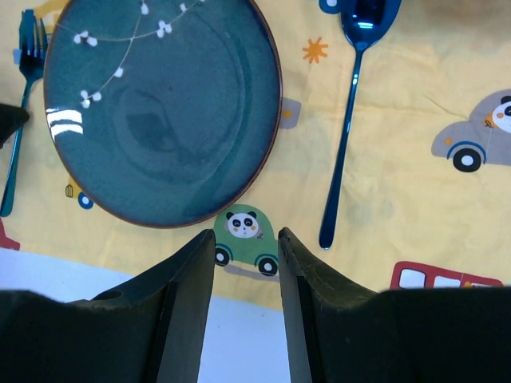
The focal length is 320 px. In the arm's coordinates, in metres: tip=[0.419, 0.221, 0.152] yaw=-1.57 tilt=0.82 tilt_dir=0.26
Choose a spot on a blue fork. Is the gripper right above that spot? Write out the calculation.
Blue fork: pixel (33, 33)
Spot straight below the gripper: (289, 204)
Gap right in the image ~ -0.249 m
Gap up in the image ~ 0.164 m
Image right, in the arm's axes = (cos(yaw), sin(yaw)) = (cos(-1.57), sin(-1.57)) = (0.001, -1.000)
Image up, in the arm's axes = (-sin(yaw), cos(yaw)) = (1.000, 0.001)
Move = gap right * image right + gap up * image up = -0.249 * (0.001, -1.000) + 0.164 * (1.000, 0.001) = (0.164, 0.249) m
Target = tip + move = (0.419, 0.221) + (0.164, 0.249) = (0.583, 0.470) m
Length of the move = sqrt(0.164**2 + 0.249**2) = 0.298 m
Lined up (within 0.02 m)? 0.298 >= 0.02, so no
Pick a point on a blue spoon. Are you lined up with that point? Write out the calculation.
Blue spoon: pixel (370, 19)
Spot straight below the gripper: (289, 204)
Gap right in the image ~ 0.061 m
Gap up in the image ~ 0.134 m
Image right, in the arm's axes = (cos(yaw), sin(yaw)) = (cos(-1.57), sin(-1.57)) = (0.001, -1.000)
Image up, in the arm's axes = (-sin(yaw), cos(yaw)) = (1.000, 0.001)
Move = gap right * image right + gap up * image up = 0.061 * (0.001, -1.000) + 0.134 * (1.000, 0.001) = (0.134, -0.061) m
Target = tip + move = (0.419, 0.221) + (0.134, -0.061) = (0.553, 0.160) m
Length of the move = sqrt(0.134**2 + (-0.061)**2) = 0.147 m
Lined up (within 0.02 m)? 0.147 >= 0.02, so no
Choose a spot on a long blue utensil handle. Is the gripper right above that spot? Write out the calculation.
Long blue utensil handle: pixel (327, 231)
Spot straight below the gripper: (289, 204)
Gap right in the image ~ 0.031 m
Gap up in the image ~ -0.022 m
Image right, in the arm's axes = (cos(yaw), sin(yaw)) = (cos(-1.57), sin(-1.57)) = (0.001, -1.000)
Image up, in the arm's axes = (-sin(yaw), cos(yaw)) = (1.000, 0.001)
Move = gap right * image right + gap up * image up = 0.031 * (0.001, -1.000) + (-0.022) * (1.000, 0.001) = (-0.022, -0.031) m
Target = tip + move = (0.419, 0.221) + (-0.022, -0.031) = (0.397, 0.190) m
Length of the move = sqrt((-0.022)**2 + (-0.031)**2) = 0.038 m
Lined up (within 0.02 m)? 0.038 >= 0.02, so no
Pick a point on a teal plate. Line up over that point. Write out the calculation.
Teal plate: pixel (164, 88)
Spot straight below the gripper: (289, 204)
Gap right in the image ~ -0.106 m
Gap up in the image ~ 0.100 m
Image right, in the arm's axes = (cos(yaw), sin(yaw)) = (cos(-1.57), sin(-1.57)) = (0.001, -1.000)
Image up, in the arm's axes = (-sin(yaw), cos(yaw)) = (1.000, 0.001)
Move = gap right * image right + gap up * image up = -0.106 * (0.001, -1.000) + 0.100 * (1.000, 0.001) = (0.100, 0.106) m
Target = tip + move = (0.419, 0.221) + (0.100, 0.106) = (0.519, 0.327) m
Length of the move = sqrt(0.100**2 + 0.106**2) = 0.146 m
Lined up before the move (within 0.02 m)? 0.146 >= 0.02, so no
